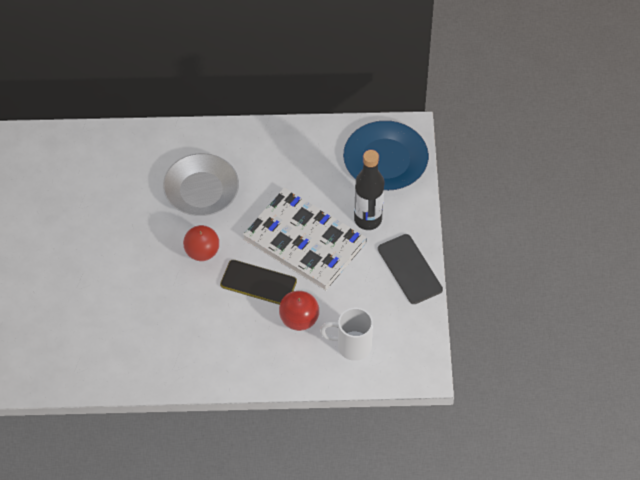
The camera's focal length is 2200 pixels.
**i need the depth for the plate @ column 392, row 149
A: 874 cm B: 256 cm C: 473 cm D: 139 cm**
C

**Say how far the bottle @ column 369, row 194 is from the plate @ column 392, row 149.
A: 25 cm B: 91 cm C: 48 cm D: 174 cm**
A

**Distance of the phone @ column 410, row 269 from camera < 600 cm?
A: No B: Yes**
B

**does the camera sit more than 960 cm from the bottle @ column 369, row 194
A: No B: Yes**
A

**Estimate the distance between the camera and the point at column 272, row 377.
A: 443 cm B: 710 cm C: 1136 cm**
A

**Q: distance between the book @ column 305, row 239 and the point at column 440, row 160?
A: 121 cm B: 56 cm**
A

